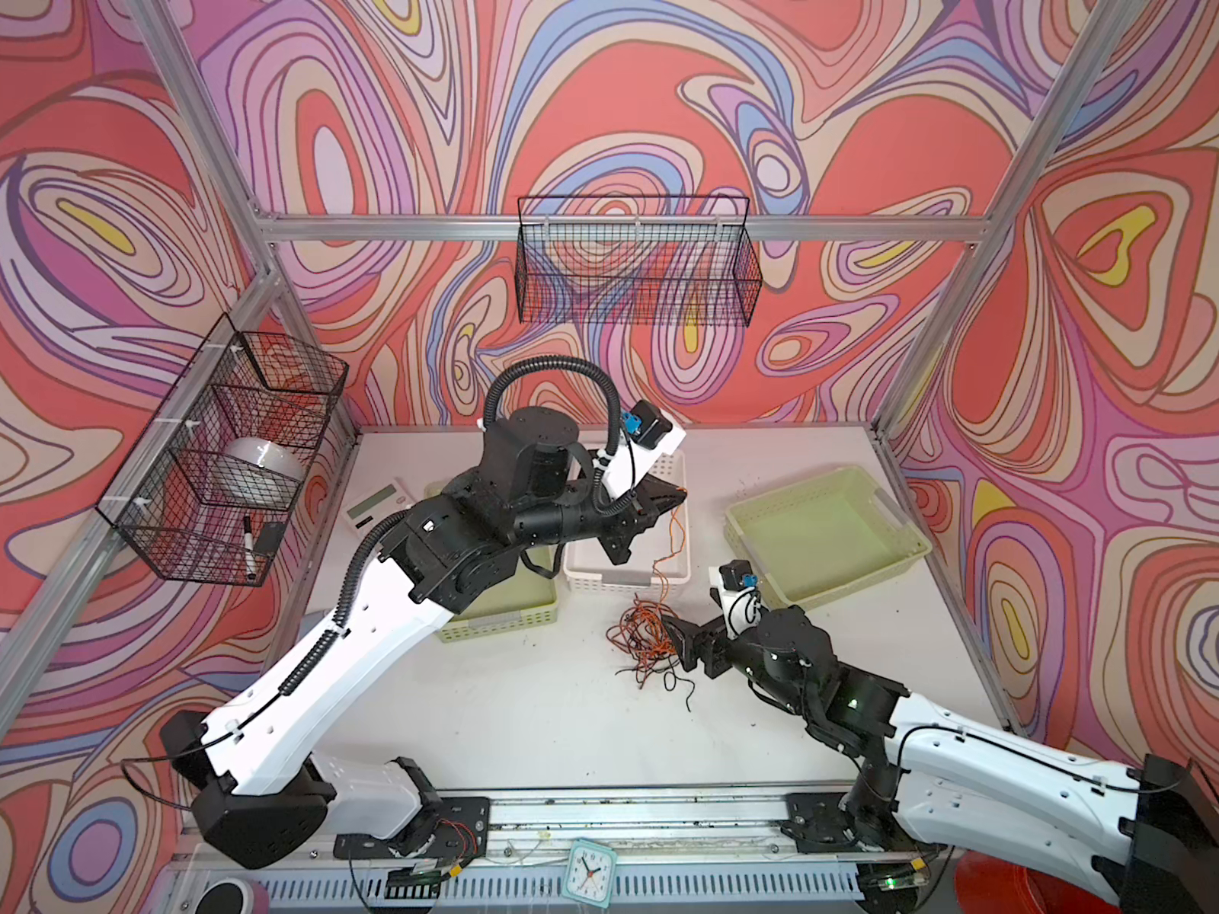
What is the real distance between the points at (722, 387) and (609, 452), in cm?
80.3
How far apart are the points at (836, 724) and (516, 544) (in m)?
0.40
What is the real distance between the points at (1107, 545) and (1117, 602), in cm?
7.2
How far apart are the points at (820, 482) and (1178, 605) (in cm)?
49.5
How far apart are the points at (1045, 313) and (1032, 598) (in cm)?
43.2
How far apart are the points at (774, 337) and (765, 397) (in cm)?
14.8
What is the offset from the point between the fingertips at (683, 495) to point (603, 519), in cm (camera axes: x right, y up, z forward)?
-8.5, -1.9, -7.8
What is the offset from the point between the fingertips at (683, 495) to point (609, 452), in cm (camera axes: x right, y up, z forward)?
-7.9, 3.9, -10.2
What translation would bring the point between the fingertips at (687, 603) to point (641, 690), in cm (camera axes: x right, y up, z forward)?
-5.7, -15.4, 8.6
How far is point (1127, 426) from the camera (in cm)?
69.8
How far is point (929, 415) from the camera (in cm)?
113.3
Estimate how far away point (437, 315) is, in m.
1.07
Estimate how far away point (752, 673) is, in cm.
66.0
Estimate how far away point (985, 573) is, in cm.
96.4
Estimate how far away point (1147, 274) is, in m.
0.68
